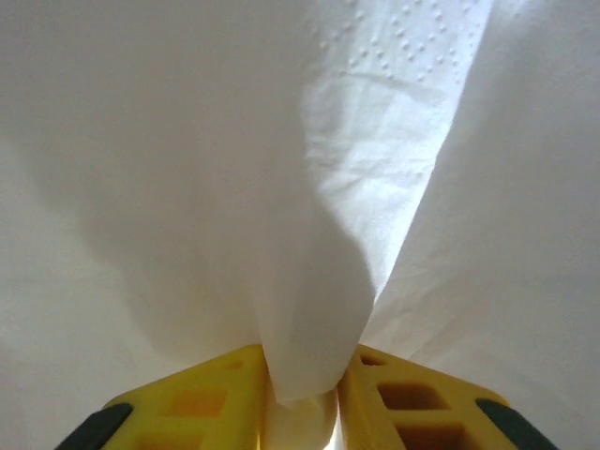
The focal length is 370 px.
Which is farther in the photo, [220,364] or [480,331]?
[480,331]

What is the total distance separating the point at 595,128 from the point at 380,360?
0.238ft

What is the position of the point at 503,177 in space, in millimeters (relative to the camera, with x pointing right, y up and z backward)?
(51, 12, -90)

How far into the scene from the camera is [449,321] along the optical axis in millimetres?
106

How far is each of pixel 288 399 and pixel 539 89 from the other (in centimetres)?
8.9

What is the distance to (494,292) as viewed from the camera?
0.102m

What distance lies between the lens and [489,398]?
0.064 metres

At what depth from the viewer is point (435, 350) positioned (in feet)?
0.360

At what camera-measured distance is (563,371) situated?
0.112 meters

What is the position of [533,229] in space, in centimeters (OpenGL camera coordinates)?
(6.1, -0.1, -9.4)

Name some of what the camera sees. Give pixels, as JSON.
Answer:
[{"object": "white napkin", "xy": [308, 234]}]

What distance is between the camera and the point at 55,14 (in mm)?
62

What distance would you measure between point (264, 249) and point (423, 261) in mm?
44

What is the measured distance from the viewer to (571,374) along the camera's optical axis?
11.2 centimetres

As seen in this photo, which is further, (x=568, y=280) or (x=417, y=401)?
(x=568, y=280)

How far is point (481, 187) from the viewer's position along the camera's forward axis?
0.091 m
